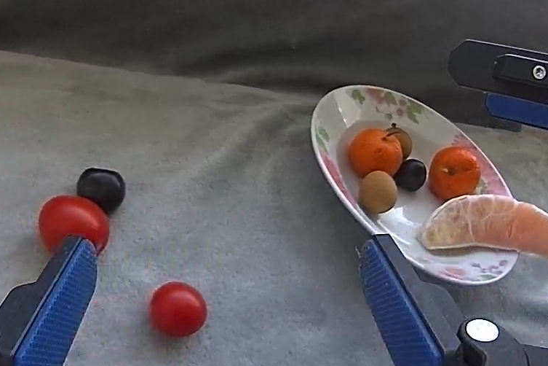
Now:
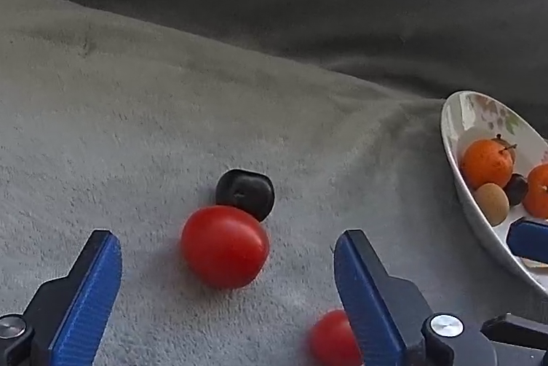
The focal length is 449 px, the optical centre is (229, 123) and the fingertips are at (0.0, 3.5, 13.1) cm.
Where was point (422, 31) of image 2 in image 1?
[310, 35]
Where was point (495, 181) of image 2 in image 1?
[382, 168]
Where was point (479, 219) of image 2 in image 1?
[345, 203]
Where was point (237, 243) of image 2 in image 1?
[76, 225]
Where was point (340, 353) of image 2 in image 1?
[175, 320]
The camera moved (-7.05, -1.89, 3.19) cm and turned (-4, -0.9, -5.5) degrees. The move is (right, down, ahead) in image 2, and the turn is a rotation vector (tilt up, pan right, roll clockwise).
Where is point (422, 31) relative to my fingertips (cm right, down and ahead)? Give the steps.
In image 1: (310, 35)
Lens distortion: too large to triangulate
Estimated depth: about 32.4 cm
Right of the camera: about 15.2 cm
Down from the camera: about -7.2 cm
From the fingertips = (right, down, depth) - fingertips = (15.2, -7.2, 32.4) - (0.0, 3.5, 13.1) = (15.2, -10.7, 19.3) cm
Would the fingertips close on that exact spot? no
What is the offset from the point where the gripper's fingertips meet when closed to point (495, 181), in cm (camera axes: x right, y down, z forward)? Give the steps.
In image 1: (382, 168)
Lens distortion: too large to triangulate
Estimated depth: about 25.5 cm
Right of the camera: about 17.4 cm
Down from the camera: about 3.8 cm
From the fingertips = (right, down, depth) - fingertips = (17.4, 3.8, 25.5) - (0.0, 3.5, 13.1) = (17.4, 0.3, 12.4) cm
Would the fingertips close on that exact spot? no
